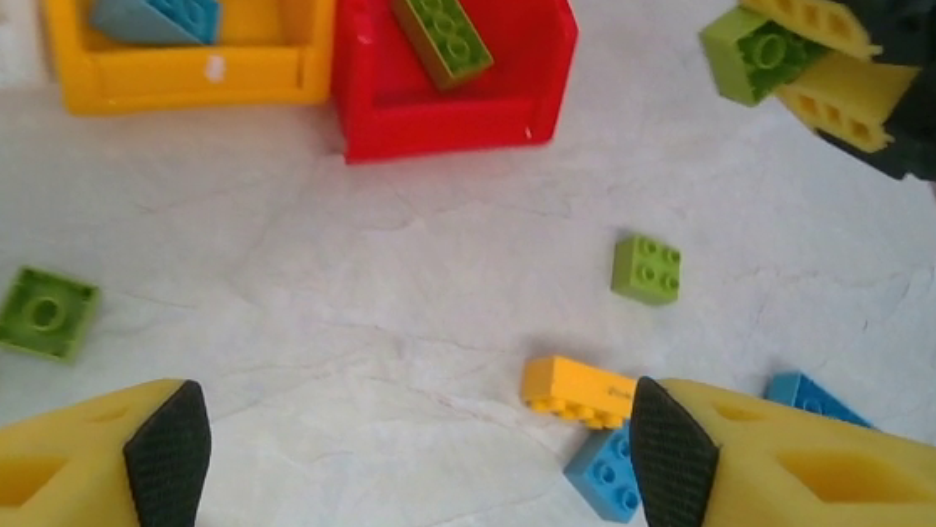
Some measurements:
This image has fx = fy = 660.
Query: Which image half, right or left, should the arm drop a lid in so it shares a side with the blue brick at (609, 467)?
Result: right
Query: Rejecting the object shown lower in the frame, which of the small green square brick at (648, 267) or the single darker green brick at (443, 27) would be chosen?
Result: the single darker green brick
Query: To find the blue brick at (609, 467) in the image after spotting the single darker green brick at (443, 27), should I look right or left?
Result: right
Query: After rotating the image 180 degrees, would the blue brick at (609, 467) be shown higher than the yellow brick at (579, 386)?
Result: yes
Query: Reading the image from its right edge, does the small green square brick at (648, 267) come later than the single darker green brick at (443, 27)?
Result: no
